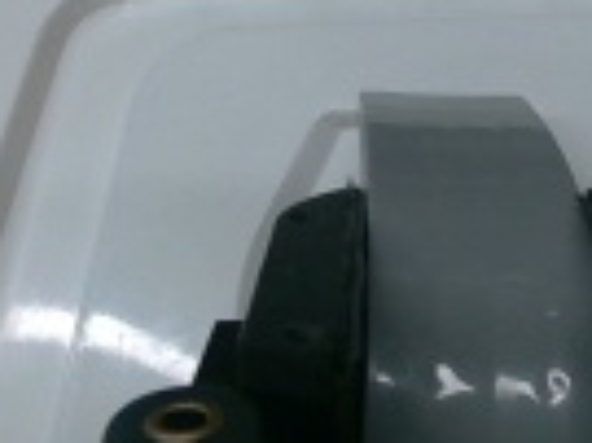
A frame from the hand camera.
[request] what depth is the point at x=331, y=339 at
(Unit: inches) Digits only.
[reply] 3.0
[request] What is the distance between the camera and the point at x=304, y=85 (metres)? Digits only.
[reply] 0.208
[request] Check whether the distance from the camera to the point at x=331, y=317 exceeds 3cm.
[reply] yes
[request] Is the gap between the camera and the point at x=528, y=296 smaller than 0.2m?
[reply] yes
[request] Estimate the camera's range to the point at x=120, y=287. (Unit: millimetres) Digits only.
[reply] 192
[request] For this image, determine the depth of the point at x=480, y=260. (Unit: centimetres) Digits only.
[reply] 9.3
